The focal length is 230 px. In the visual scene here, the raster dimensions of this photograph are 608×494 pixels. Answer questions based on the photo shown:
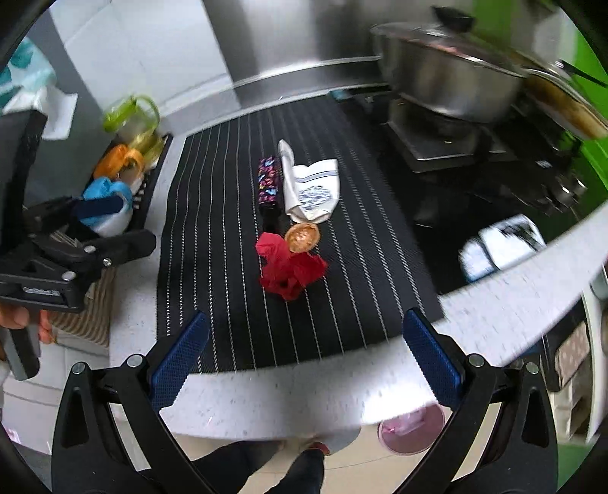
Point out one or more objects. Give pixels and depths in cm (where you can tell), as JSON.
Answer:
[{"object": "steel pot", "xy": [448, 76], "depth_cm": 16.0}, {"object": "white printed packet", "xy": [312, 190], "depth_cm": 25.7}, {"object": "black striped mat", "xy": [228, 236], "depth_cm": 26.5}, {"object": "pink bin", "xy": [412, 429]}, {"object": "crumpled red wrapper", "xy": [288, 268], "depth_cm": 19.1}]

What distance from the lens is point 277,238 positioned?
202 mm

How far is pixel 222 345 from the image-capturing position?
20.6cm

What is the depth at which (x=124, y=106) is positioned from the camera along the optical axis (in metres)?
0.27

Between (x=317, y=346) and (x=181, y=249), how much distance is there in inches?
7.95

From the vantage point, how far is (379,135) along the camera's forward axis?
0.30 metres

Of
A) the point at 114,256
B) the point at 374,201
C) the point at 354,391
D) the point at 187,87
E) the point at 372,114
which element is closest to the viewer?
the point at 114,256

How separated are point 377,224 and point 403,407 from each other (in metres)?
0.18

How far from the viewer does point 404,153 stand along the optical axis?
27.0 cm

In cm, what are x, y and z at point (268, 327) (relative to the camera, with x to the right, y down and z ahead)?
(-3.3, 7.6, 20.9)

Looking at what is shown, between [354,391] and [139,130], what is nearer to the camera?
[354,391]

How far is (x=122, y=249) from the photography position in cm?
10.9

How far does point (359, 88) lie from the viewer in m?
0.39

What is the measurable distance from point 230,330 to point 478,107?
0.37 m

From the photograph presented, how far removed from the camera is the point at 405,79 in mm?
210

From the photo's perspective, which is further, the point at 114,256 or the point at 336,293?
the point at 336,293

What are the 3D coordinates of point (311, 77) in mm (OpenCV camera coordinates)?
(17, -340, 382)

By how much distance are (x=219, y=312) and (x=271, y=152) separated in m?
0.23
